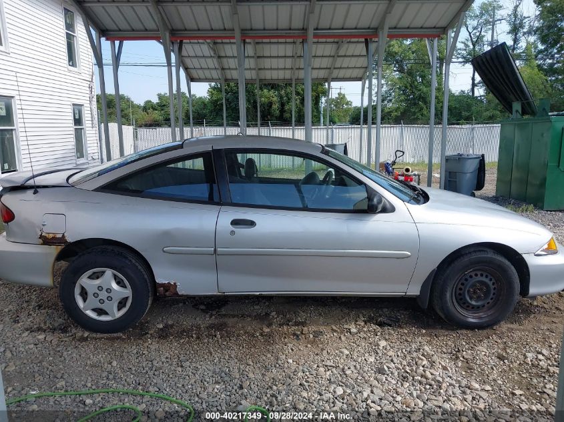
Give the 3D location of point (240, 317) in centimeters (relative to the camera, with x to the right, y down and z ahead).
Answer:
(-38, 98, 413)

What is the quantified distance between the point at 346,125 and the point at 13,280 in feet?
68.0

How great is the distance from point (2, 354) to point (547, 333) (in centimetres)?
447

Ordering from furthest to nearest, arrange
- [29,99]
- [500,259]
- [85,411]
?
[29,99] → [500,259] → [85,411]

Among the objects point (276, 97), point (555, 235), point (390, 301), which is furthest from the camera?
point (276, 97)

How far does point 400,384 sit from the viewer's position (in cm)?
312

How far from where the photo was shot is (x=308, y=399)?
2.94 meters

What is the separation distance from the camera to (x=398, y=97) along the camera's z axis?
3897 cm

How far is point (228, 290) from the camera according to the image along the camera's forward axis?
12.5ft

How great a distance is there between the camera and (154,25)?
937cm

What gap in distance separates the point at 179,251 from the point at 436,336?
2256 mm

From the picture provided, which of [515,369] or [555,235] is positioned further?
[555,235]

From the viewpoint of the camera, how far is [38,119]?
13547mm

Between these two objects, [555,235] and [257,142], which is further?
[555,235]

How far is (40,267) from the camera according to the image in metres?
3.72

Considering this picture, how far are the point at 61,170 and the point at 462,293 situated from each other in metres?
4.19

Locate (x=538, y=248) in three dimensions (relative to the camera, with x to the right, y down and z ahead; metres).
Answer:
(2.17, 0.32, 3.80)

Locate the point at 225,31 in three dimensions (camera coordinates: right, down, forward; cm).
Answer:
(-120, -379, 951)

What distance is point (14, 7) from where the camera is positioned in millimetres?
12375

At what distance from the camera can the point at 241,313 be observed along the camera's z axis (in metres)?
4.23

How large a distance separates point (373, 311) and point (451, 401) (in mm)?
1383

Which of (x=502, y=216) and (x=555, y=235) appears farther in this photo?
(x=555, y=235)

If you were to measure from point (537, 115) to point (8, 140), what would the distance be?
12888mm
